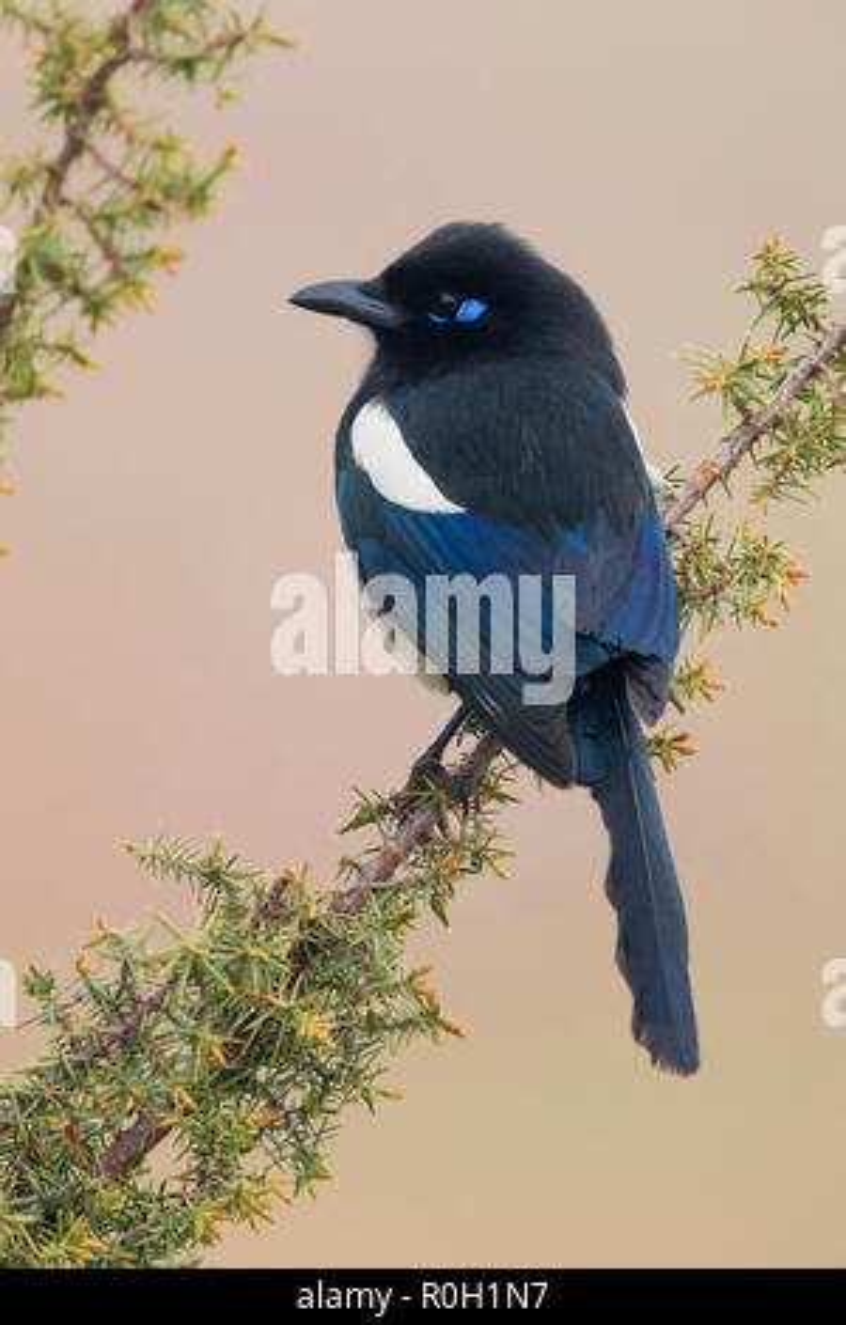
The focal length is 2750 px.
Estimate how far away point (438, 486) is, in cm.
114.4
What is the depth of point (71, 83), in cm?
65.4
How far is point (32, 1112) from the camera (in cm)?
76.4
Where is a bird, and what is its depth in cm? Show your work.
Position in the image: (537, 508)
Edges: (427, 238), (697, 1067)
Size in pixels = √((697 - 427)² + (1067 - 238)²) = 872 px
True size ≈ 36.0 cm
Distance from the camera = focal length × true size / size in pixels = 2750 × 36.0 / 872 = 113.5 cm
